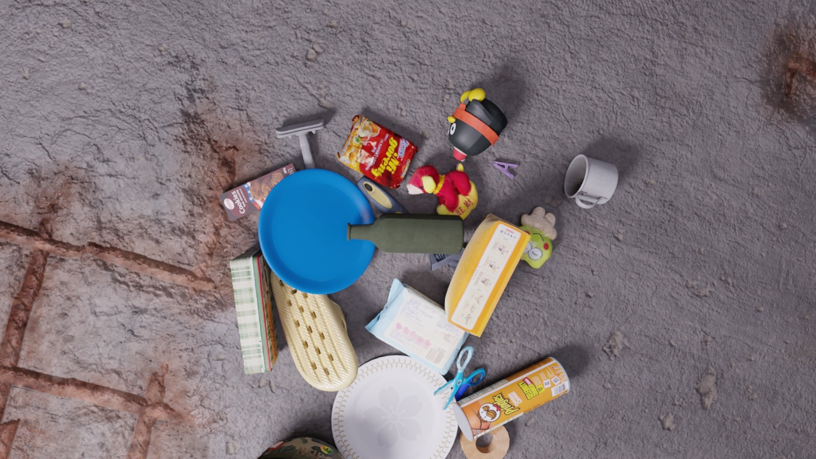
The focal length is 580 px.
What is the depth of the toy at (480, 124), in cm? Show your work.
Edge pixels: (453, 156), (503, 113)
True span across the view ≈ 12.0 cm
Span in pixels = √((503 - 453)² + (156 - 113)²) = 66 px
Distance from the camera = focal length · true span / span in pixels = 580 · 12.0 / 66 = 105.5 cm
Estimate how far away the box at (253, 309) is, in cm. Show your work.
Edge pixels: (247, 249), (264, 372)
True span across the view ≈ 21.8 cm
Span in pixels = √((264 - 247)² + (372 - 249)²) = 124 px
Distance from the camera = focal length · true span / span in pixels = 580 · 21.8 / 124 = 102.0 cm
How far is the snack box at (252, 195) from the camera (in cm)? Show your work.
Edge pixels: (221, 203), (295, 171)
True span across the view ≈ 14.6 cm
Span in pixels = √((295 - 221)² + (203 - 171)²) = 81 px
Distance from the camera = focal length · true span / span in pixels = 580 · 14.6 / 81 = 104.5 cm
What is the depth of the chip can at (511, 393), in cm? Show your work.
Edge pixels: (458, 423), (566, 371)
True span across the view ≈ 22.7 cm
Span in pixels = √((566 - 458)² + (423 - 371)²) = 120 px
Distance from the camera = focal length · true span / span in pixels = 580 · 22.7 / 120 = 109.7 cm
